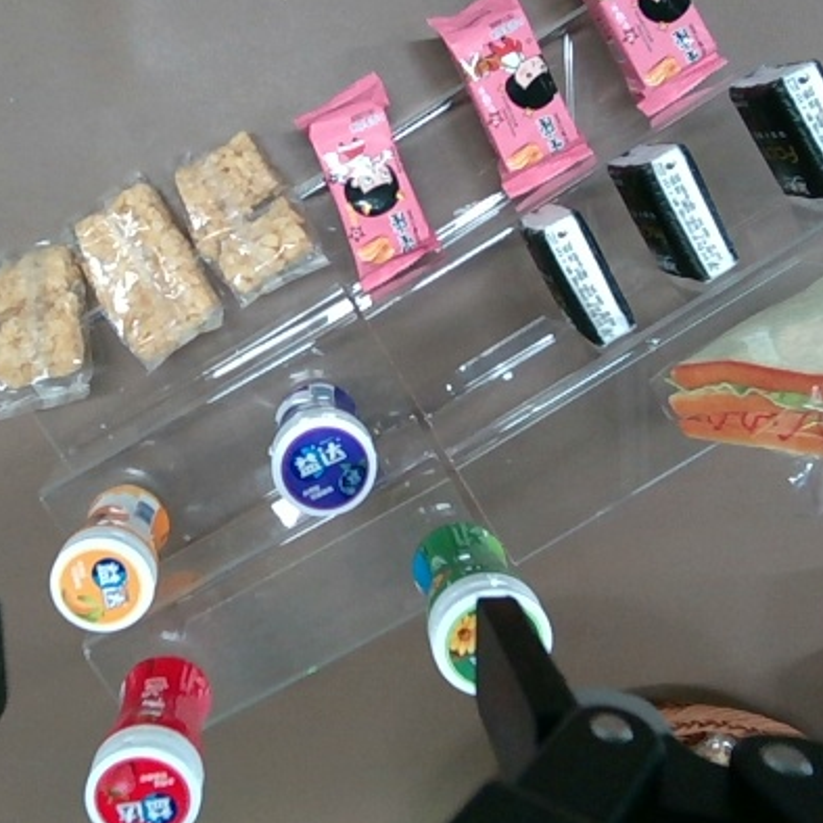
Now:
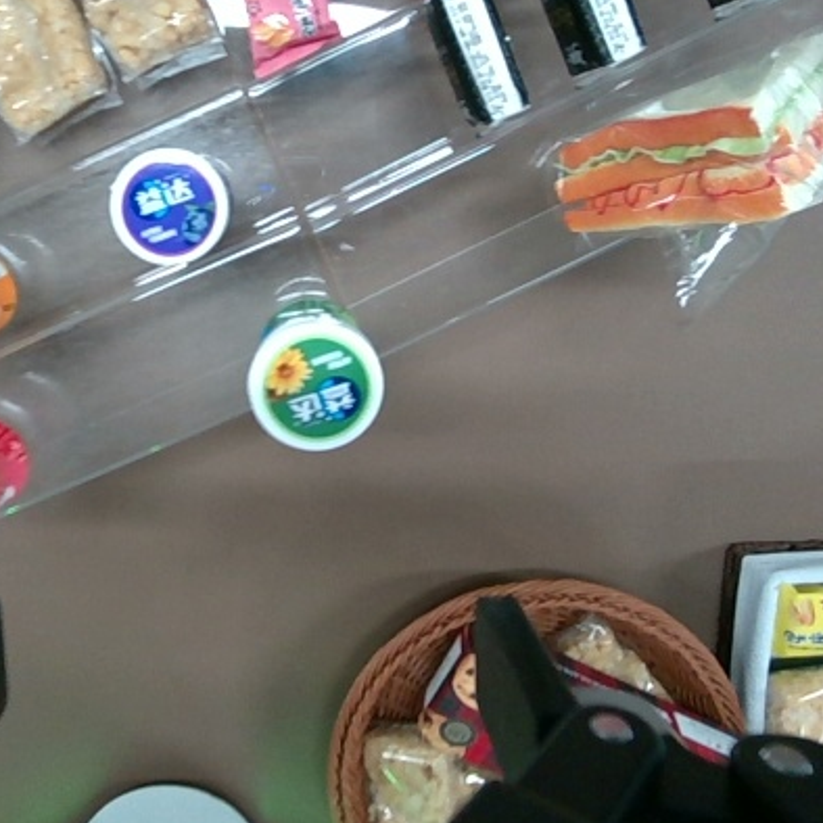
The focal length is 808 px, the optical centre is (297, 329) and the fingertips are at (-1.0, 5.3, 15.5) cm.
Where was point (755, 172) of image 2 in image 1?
out of view
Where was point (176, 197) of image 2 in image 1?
[331, 458]
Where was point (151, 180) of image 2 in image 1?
[307, 446]
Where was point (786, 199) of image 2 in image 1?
out of view
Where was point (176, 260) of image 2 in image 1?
[335, 511]
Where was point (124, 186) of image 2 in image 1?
[282, 453]
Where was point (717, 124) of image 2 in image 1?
out of view
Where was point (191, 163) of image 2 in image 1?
[340, 426]
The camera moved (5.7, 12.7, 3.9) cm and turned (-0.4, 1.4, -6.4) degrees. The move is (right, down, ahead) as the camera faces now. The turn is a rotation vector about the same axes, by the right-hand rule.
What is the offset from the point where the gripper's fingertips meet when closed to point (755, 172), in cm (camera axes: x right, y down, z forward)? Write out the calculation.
Same point in image 1: out of view, so can't triangulate
Depth: about 30.1 cm
Right of the camera = (x - centre x) * depth / focal length = (755 - 297) * 30.1 / 808 = 17.1 cm
Down from the camera = (y - centre y) * depth / focal length = (172 - 329) * 30.1 / 808 = -5.8 cm
From the fingertips = (right, down, depth) - fingertips = (17.1, -5.8, 30.1) - (-1.0, 5.3, 15.5) = (18.1, -11.1, 14.6) cm
Between the fingers? no
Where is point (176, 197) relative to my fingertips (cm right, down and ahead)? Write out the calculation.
Same point in image 1: (331, 458)
Lens distortion: small
With the camera's turn undone = (331, 458) rotated by (0.4, -1.4, 6.4) degrees = (297, 454)
Shift in y = 454 - 197 = 257 px
Pixels from centre = 454 - 329 = 125 px
Depth = (focal length * move down - pixels from centre * move ahead) / shift = (808 * 12.7 - 125 * 3.9) / 257 = (10261.6 - 487.5) / 257 = 9774.1 / 257 = 38.0 cm
Right of the camera = (x - centre x) * depth / focal length = (176 - 297) * 38.0 / 808 = -5.7 cm
Down from the camera = (y - centre y) * depth / focal length = (197 - 329) * 38.0 / 808 = -6.2 cm
From the fingertips = (right, down, depth) - fingertips = (-5.7, -6.2, 38.0) - (-1.0, 5.3, 15.5) = (-4.7, -11.5, 22.5) cm
Between the fingers? no
